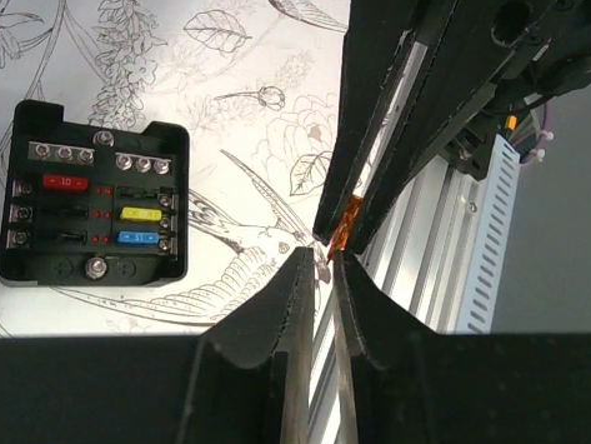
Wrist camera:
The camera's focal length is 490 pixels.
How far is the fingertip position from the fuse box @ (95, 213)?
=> 15.0 cm.
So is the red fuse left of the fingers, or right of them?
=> Left.
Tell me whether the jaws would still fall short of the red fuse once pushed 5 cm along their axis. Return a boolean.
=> True
